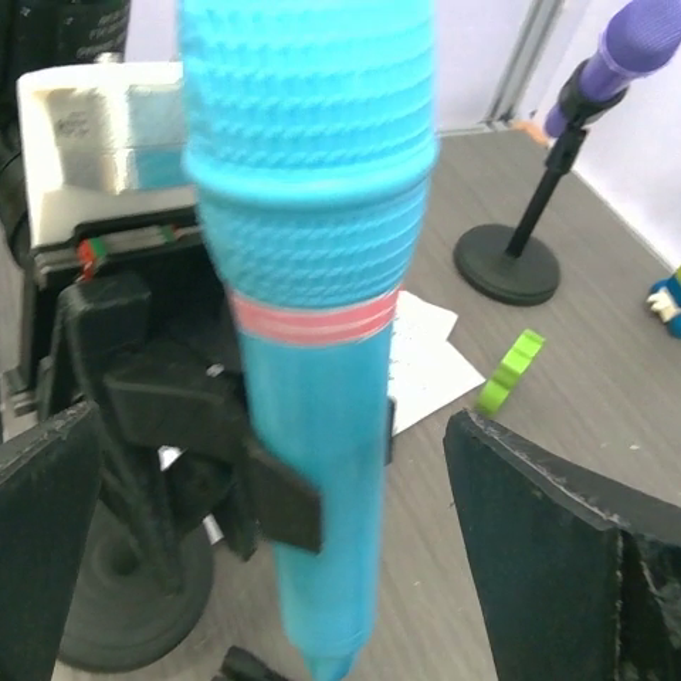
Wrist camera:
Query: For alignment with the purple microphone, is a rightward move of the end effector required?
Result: yes
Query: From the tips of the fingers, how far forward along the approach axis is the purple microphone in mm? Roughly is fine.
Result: 325 millimetres
